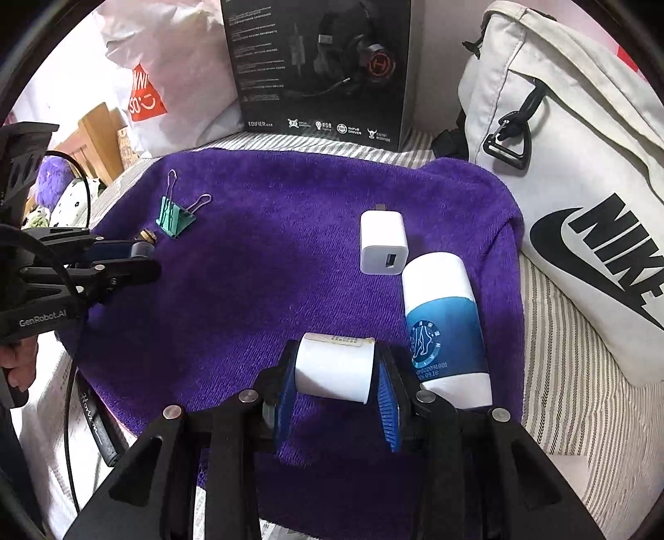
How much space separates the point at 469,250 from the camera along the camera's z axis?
0.494ft

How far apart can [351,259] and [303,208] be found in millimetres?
60

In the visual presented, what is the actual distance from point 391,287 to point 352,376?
0.066 m

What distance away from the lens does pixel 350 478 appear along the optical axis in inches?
3.65

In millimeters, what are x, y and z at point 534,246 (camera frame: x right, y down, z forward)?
(140, -25, 141)

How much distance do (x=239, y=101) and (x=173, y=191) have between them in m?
0.154

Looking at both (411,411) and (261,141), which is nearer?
(411,411)

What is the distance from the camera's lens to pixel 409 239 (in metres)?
0.165

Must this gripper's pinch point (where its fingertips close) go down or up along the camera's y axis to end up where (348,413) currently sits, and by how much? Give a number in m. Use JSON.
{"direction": "down", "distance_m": 0.026}

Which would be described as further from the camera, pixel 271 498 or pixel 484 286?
pixel 484 286

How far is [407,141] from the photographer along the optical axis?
26.6 cm

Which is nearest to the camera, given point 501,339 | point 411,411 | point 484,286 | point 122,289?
point 411,411

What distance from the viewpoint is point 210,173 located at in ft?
0.665

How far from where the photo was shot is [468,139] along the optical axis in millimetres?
160

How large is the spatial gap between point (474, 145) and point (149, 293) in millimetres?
268

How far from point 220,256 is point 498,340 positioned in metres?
0.180

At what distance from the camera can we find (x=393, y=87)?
18.6cm

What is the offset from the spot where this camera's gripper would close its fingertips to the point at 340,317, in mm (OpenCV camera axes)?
(0, -17, 10)

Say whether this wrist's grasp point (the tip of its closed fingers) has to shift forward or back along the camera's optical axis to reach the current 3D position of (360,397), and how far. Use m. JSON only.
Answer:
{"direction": "back", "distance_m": 0.030}

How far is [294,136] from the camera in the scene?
0.277 meters

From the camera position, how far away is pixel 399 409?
0.070 m

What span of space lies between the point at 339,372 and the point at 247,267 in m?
0.097

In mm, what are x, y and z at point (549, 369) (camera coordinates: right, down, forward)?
(138, 57, 116)

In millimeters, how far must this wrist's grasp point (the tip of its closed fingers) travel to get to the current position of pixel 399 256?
62

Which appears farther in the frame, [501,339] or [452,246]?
[452,246]

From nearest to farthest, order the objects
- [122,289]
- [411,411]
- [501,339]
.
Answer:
[411,411] < [501,339] < [122,289]

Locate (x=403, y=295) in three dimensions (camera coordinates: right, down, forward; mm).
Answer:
(38, 8, 145)
